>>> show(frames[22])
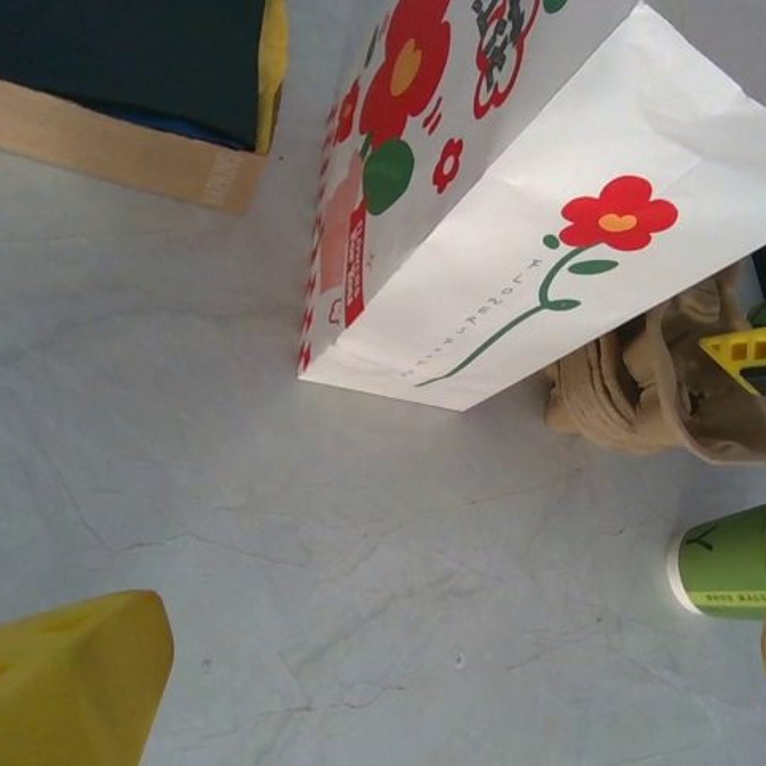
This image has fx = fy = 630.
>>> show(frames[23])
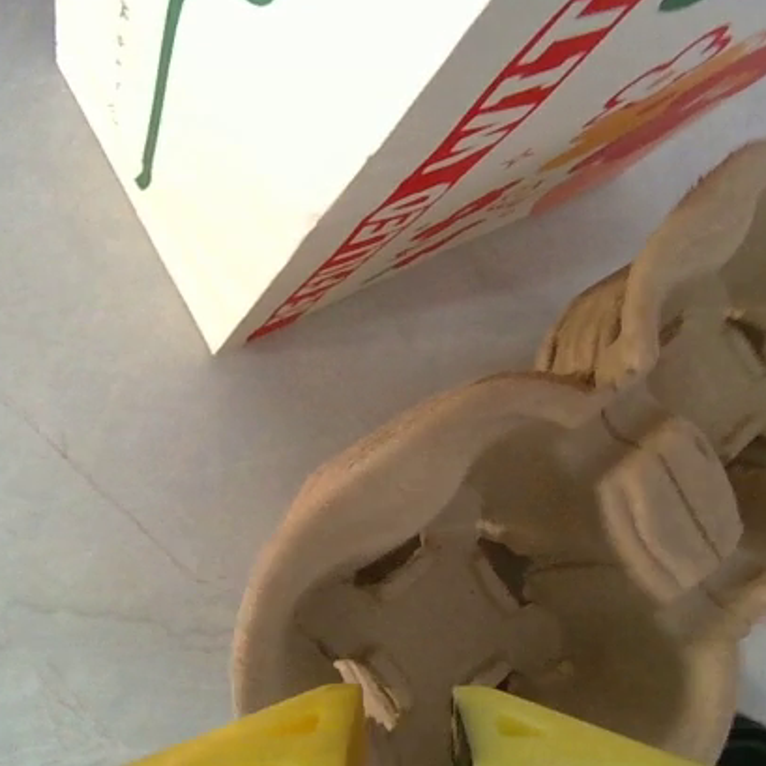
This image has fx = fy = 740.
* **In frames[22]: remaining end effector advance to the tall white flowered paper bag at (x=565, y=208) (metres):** 0.15
